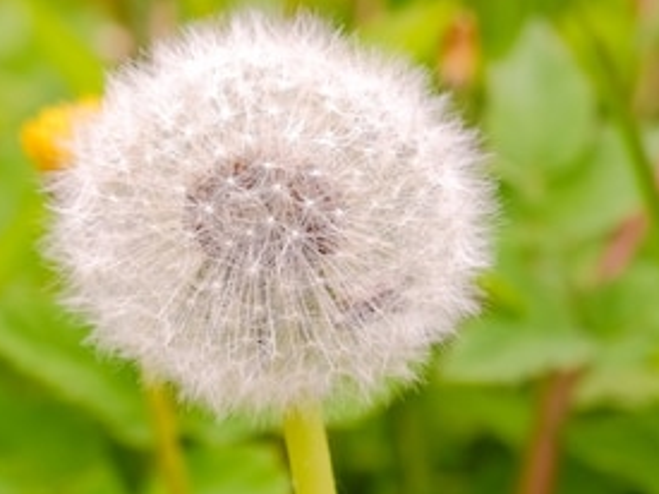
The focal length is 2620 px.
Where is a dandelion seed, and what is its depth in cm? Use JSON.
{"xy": [269, 217], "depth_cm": 26.0}
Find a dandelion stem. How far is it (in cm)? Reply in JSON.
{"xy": [569, 377], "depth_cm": 34.9}
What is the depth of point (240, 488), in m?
0.324
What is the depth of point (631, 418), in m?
0.357
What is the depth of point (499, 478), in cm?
37.1
